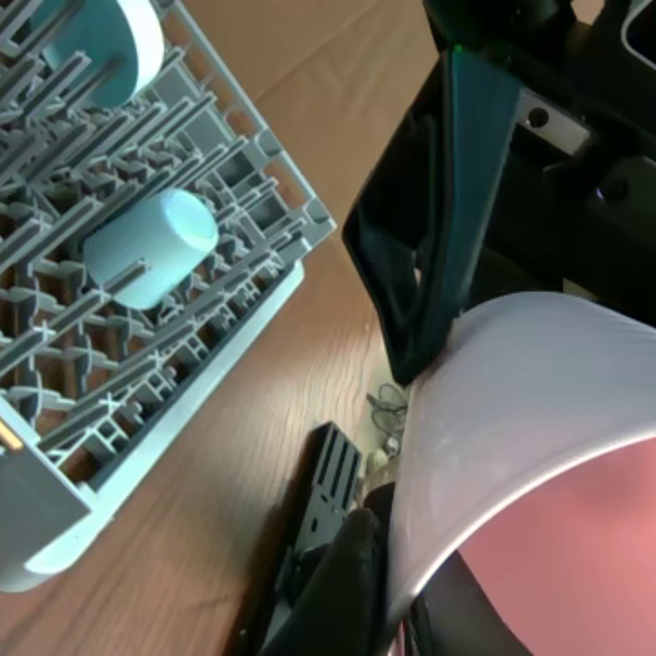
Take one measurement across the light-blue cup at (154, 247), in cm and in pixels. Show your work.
Actual size: about 6.6 cm
Edges: (128, 211), (180, 284)
Size in pixels = sqrt((180 - 128)^2 + (284 - 211)^2) = 90 px
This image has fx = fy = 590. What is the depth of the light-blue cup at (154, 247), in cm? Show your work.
Distance from the camera = focal length * actual size / size in pixels = 590 * 6.6 / 90 = 43.3 cm
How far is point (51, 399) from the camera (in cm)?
38.7
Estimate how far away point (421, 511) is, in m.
0.075
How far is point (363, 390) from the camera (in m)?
0.810
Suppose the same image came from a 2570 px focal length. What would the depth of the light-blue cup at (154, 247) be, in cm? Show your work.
Distance from the camera = focal length * actual size / size in pixels = 2570 * 6.6 / 90 = 188.5 cm
